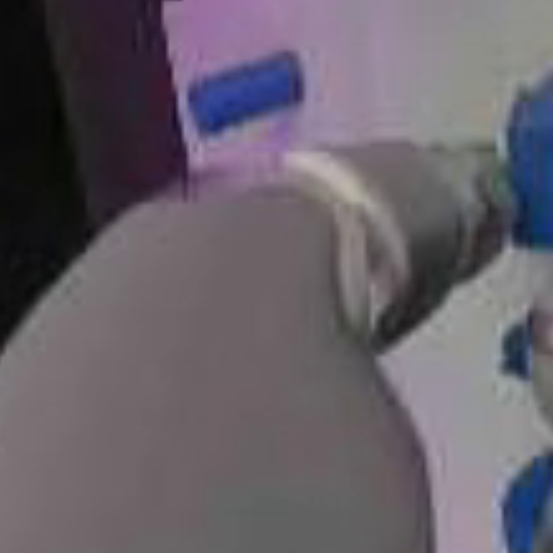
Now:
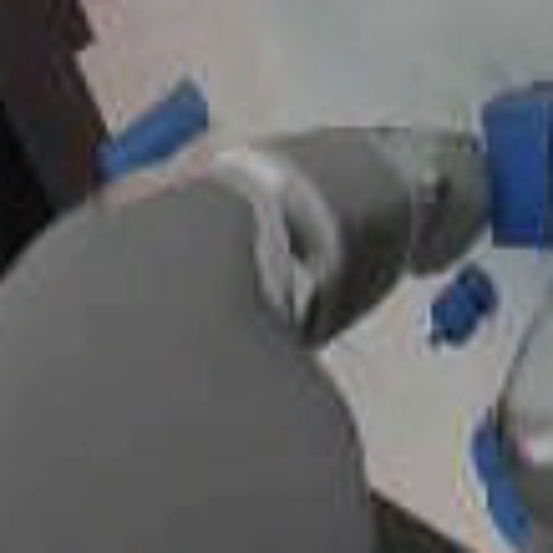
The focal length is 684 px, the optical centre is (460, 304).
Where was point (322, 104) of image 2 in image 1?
[432, 111]
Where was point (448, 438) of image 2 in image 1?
[473, 487]
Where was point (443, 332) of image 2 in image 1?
[518, 360]
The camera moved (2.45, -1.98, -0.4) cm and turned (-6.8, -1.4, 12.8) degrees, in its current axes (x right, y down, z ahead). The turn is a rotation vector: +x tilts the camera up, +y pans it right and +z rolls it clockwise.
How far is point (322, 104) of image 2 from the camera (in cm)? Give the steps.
Match in image 1: (432, 111)
Lens distortion: too large to triangulate
Depth by eye ~ 19.4 cm
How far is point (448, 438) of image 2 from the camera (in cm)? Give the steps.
Match in image 1: (473, 487)
Lens distortion: too large to triangulate
Depth by eye ~ 26.5 cm
